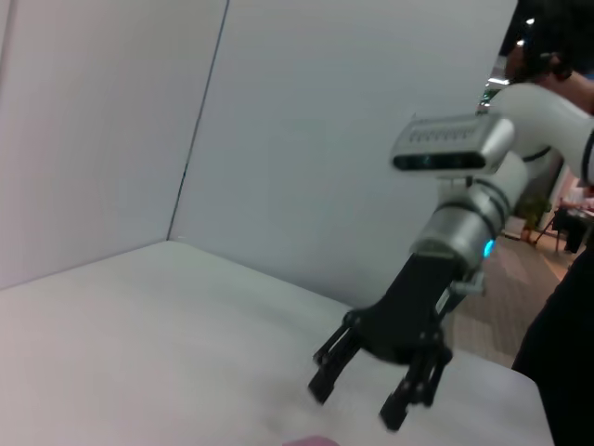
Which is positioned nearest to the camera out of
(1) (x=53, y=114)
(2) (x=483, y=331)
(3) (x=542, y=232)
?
(1) (x=53, y=114)

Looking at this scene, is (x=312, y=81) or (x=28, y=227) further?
(x=312, y=81)

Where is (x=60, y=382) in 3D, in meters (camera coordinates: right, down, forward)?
(-0.186, 0.127, 0.462)

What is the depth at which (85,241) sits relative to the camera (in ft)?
2.29

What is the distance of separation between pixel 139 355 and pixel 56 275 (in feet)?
0.61

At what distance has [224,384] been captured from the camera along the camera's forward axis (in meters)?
0.53

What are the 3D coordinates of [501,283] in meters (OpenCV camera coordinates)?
(1.490, 0.411, 4.023)

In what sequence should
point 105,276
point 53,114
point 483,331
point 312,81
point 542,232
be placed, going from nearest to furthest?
point 53,114
point 105,276
point 312,81
point 483,331
point 542,232

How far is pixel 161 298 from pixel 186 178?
0.27 meters

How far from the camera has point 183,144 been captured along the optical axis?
0.85 metres

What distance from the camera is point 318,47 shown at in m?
0.80

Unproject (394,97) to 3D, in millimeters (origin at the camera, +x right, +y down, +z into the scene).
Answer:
(144, -178, 784)

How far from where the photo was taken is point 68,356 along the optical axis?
50.1cm

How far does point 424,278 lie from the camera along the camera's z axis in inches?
17.42

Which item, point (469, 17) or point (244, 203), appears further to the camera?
point (244, 203)

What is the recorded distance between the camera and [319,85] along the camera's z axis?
2.656ft

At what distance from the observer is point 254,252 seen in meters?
0.88

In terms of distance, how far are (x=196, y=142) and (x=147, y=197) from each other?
0.13 metres

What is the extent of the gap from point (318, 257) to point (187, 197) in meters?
0.23

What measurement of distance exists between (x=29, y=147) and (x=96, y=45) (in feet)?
0.43

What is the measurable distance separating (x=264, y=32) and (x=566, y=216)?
538.6cm

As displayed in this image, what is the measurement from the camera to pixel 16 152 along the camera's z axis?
0.54 m

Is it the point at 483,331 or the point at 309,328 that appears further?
the point at 483,331
